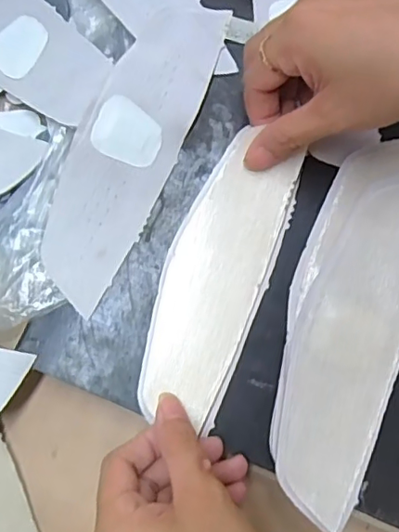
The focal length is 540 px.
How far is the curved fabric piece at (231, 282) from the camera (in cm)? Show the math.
Endpoints: (256, 131), (143, 415)
Actual size ~ 16.9 cm
Size in the image = sqrt((256 - 143)**2 + (415 - 131)**2) = 306 px
Distance = focal length * actual size / size in the image = 540 * 16.9 / 306 = 29.8 cm
